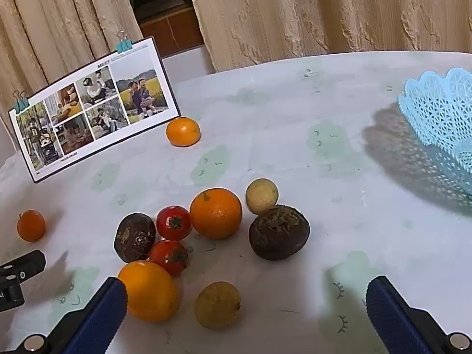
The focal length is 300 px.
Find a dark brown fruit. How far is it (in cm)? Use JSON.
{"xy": [277, 234], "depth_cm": 18.4}
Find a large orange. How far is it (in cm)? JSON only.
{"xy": [216, 208], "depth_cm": 20.5}
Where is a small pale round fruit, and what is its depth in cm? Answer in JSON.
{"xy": [261, 195], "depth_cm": 22.1}
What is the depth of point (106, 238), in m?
0.253
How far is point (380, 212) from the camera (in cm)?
19.7
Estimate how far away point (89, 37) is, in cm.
59.5
